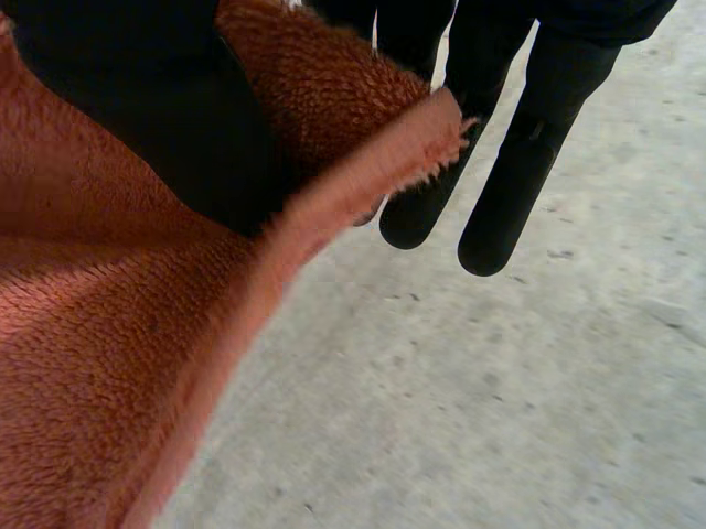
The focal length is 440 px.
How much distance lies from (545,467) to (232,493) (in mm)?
344

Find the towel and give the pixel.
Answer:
(98,365)

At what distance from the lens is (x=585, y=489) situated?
41.4 cm

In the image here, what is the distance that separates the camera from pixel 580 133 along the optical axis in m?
0.530

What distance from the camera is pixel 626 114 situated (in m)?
0.521

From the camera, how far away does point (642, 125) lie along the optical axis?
1.677 ft

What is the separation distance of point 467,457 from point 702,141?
1.444 ft

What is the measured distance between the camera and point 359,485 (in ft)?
1.539

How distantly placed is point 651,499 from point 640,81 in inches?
18.43

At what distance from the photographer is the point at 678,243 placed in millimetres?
462

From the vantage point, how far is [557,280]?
1.590 ft

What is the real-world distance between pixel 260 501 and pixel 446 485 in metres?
0.208

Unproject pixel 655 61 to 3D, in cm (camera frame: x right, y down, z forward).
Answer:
(37.8, -24.7, 53.1)

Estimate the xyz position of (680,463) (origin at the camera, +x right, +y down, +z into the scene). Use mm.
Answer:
(309, 189, 402)

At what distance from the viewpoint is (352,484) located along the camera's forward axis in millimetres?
471
